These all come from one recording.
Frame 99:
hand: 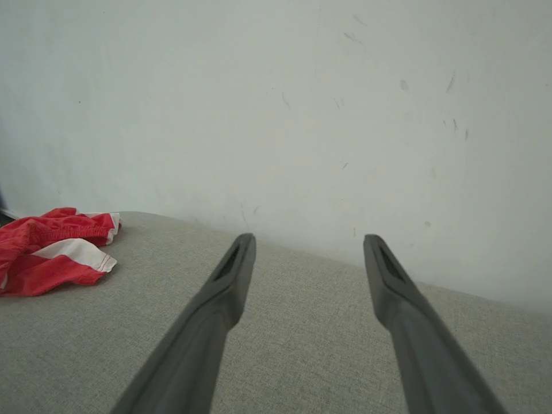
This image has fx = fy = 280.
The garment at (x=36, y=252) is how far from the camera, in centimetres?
The garment at (x=36, y=252) sits about 40.1 centimetres away.
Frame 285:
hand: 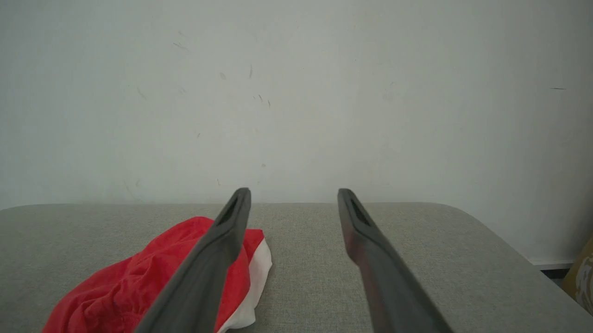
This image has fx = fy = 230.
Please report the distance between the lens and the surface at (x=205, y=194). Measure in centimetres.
The camera is 63.0 centimetres from the surface at (x=205, y=194).
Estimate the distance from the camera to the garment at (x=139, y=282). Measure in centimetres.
The camera is 20.7 centimetres from the garment at (x=139, y=282).
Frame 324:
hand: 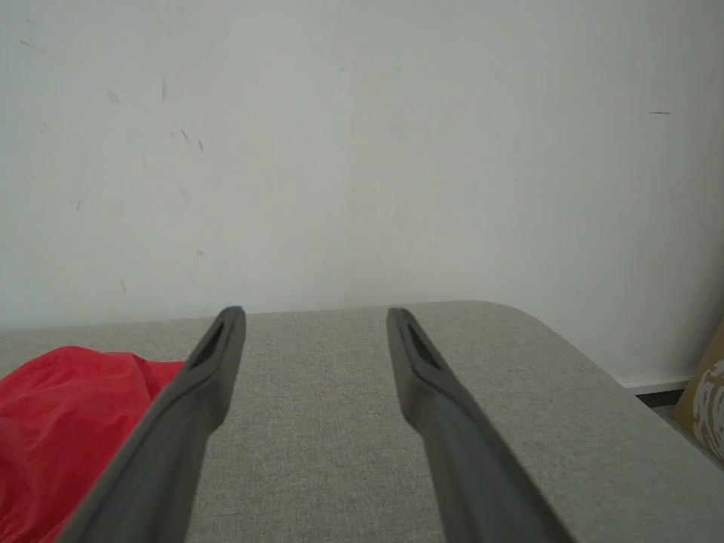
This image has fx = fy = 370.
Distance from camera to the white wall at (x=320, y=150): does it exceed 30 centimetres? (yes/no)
Yes
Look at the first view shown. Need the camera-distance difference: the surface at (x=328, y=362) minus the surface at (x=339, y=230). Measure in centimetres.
My estimate is -29.0 centimetres.
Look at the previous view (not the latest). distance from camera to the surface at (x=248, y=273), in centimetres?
It's 24.5 centimetres away.
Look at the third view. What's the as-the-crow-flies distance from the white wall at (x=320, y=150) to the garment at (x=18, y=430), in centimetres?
Around 42.7 centimetres, point to point.
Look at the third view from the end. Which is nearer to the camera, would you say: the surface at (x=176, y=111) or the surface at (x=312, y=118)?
The surface at (x=312, y=118), by the look of it.
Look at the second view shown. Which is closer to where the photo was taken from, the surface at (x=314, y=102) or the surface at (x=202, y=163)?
It's the surface at (x=314, y=102).
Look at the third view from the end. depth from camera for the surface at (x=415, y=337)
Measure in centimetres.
The depth is 6.1 centimetres.
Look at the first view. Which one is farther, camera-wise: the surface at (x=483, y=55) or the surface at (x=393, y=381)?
The surface at (x=483, y=55) sits farther back.
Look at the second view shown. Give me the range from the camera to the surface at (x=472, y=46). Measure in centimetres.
45.8 centimetres, roughly.
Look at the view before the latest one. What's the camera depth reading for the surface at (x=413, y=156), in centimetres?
56.4 centimetres.
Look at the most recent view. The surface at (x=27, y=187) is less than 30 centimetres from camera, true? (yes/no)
No
